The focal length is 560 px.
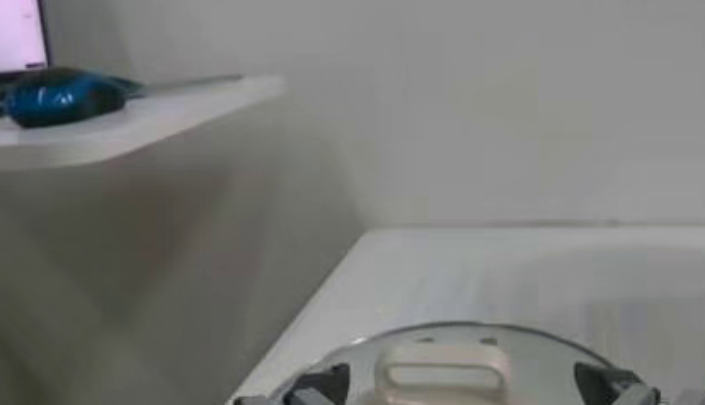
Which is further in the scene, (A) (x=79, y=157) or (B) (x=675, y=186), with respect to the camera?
(B) (x=675, y=186)

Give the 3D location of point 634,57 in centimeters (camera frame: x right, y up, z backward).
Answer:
(31.3, 16.3, -59.5)

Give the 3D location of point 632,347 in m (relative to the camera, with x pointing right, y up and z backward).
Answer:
(0.224, -0.116, -0.415)

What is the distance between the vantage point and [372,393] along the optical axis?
1.237 ft

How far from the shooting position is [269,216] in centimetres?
80.1

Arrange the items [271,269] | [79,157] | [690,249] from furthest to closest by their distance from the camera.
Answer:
1. [271,269]
2. [690,249]
3. [79,157]

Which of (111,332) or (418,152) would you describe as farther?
(111,332)

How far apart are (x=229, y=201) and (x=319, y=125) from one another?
0.178 m

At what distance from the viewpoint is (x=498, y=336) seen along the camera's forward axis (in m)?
0.456

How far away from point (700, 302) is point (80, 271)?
2.860 ft

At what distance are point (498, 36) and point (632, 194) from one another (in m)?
0.248

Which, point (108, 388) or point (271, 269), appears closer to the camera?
point (271, 269)

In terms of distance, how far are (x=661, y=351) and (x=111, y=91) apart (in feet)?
1.563

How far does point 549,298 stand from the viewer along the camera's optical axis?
1.672 ft

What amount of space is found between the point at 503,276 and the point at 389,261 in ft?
0.455

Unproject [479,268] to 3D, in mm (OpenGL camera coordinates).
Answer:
(138, -71, -592)

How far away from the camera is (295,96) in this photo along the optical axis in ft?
2.409

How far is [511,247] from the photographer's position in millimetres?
635

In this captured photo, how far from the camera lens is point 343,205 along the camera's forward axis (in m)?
0.762

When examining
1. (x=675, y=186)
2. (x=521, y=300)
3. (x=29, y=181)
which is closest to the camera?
(x=521, y=300)

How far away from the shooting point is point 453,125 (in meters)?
0.683

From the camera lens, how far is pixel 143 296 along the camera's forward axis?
91.2 cm

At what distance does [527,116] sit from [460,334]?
1.001 feet
